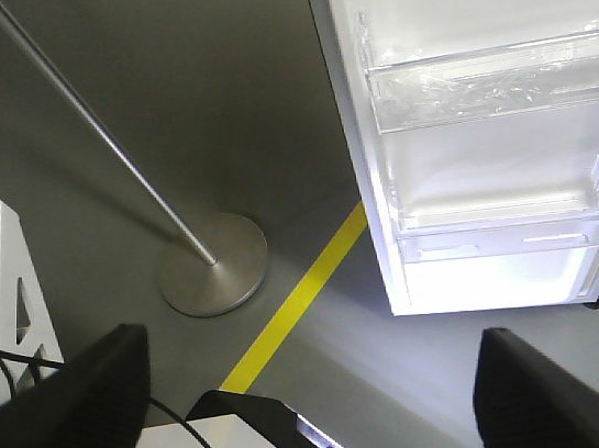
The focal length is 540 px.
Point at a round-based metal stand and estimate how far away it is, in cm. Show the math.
Location: (197, 288)
Endpoints: (167, 301), (261, 234)
Size in the image = √((261 - 167)² + (301 - 234)²) = 115 px
Physical size ≈ 27.4 cm
Depth = focal length × physical size / size in the image = 540 × 27.4 / 115 = 128.7 cm
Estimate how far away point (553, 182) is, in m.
0.715
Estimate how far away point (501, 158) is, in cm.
67.5
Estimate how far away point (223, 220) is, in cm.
137.7
